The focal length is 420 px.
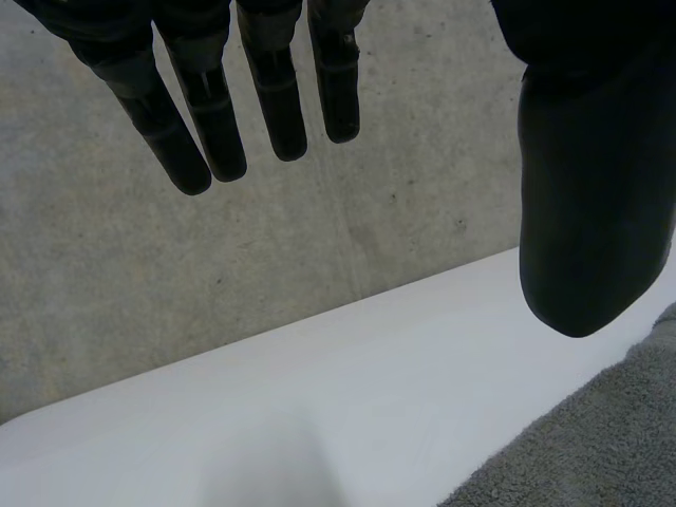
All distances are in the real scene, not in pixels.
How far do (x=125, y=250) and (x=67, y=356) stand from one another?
17.4cm

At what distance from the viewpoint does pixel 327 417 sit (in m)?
0.395

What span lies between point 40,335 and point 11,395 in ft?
0.308

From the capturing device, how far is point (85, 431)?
0.490m

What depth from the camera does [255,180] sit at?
2.068ft

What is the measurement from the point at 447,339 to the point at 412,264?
25.2 centimetres

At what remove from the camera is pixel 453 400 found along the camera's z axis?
36.9 cm

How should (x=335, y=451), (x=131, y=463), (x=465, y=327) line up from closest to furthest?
(x=335, y=451) < (x=131, y=463) < (x=465, y=327)

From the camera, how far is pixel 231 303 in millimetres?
646

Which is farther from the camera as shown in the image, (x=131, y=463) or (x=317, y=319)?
(x=317, y=319)

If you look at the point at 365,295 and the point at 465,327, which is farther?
the point at 365,295

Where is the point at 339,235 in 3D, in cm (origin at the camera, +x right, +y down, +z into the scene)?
(0.1, -3.6, 68.0)

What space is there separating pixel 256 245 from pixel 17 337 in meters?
0.352

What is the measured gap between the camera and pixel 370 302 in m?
0.671

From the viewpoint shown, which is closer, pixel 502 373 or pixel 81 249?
pixel 502 373

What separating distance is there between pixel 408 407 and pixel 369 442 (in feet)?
0.173

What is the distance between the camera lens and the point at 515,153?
750 mm

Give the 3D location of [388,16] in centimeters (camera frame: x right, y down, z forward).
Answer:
(7.8, -38.1, 65.1)

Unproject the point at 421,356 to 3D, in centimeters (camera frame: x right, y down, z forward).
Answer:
(9.3, 11.1, 46.2)

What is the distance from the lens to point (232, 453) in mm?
381

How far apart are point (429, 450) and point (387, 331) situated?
0.777 feet

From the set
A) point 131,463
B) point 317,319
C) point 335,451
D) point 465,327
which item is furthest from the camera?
point 317,319

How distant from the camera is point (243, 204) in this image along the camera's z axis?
2.068ft
